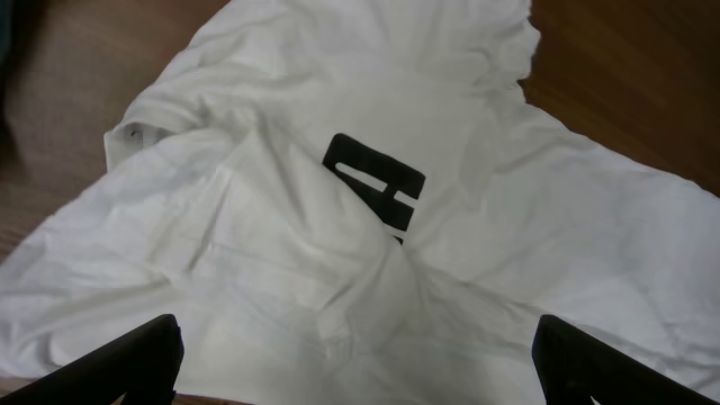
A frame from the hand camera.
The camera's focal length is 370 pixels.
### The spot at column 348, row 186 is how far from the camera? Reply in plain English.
27.9 cm.

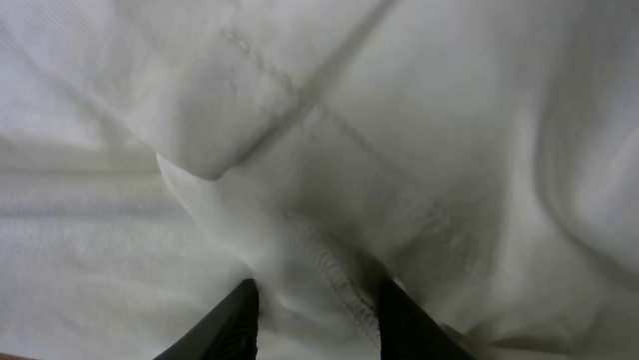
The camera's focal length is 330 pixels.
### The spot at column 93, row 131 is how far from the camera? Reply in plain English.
7.2 cm.

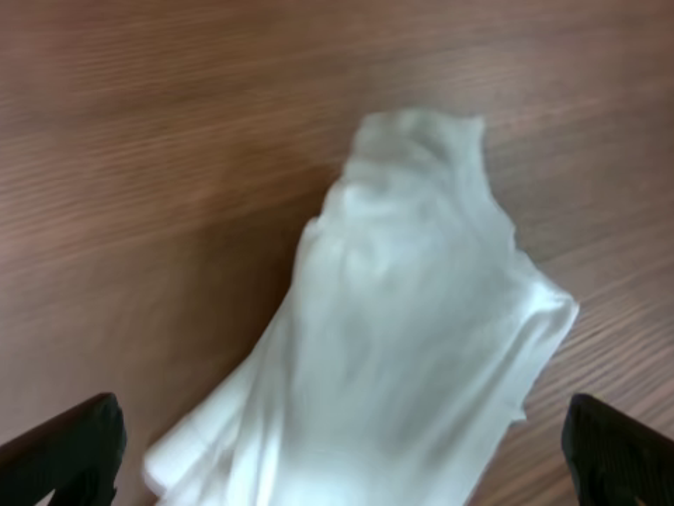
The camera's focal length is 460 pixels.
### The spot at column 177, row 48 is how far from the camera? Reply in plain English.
19.2 cm.

